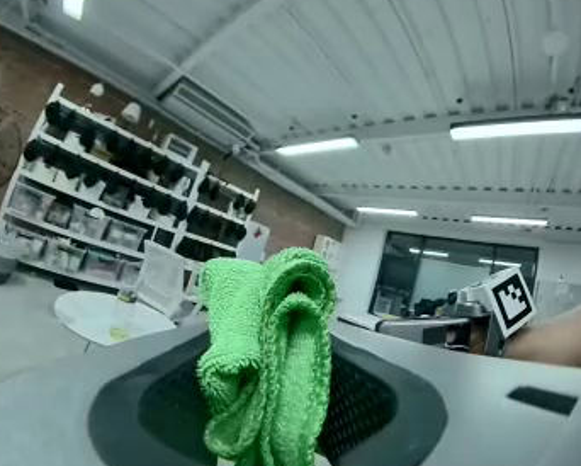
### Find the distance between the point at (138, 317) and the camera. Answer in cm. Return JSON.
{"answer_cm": 97.4}

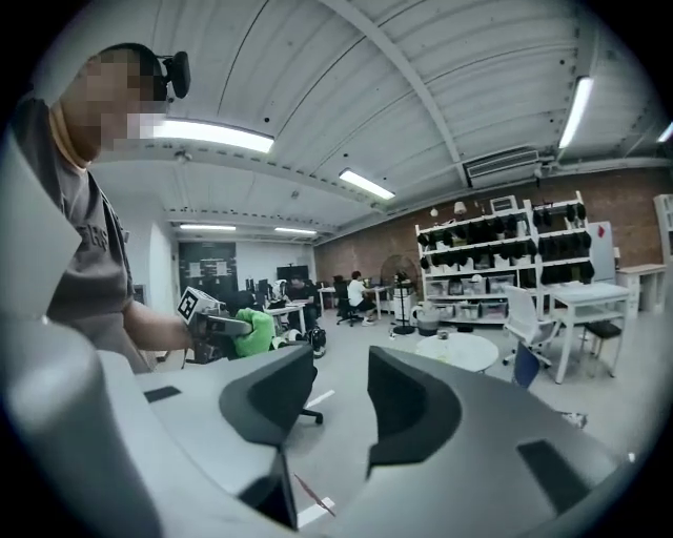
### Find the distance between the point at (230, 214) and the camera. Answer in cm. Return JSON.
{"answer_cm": 328.1}

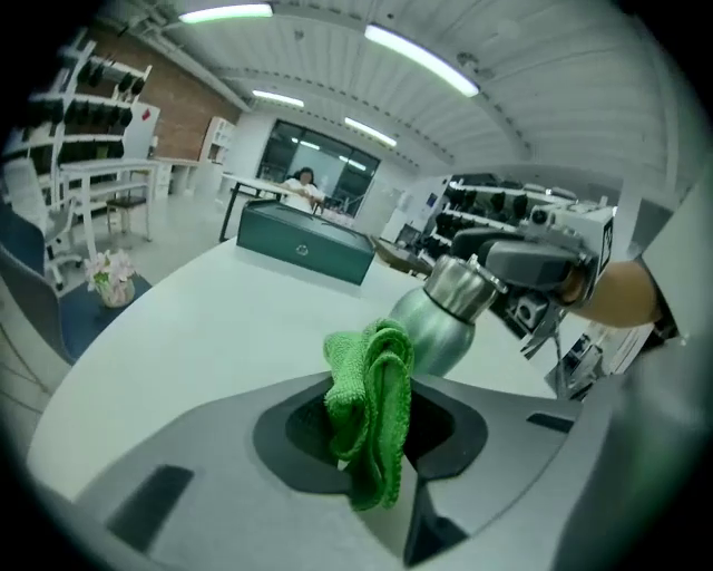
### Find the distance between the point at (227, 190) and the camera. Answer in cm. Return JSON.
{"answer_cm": 361.9}

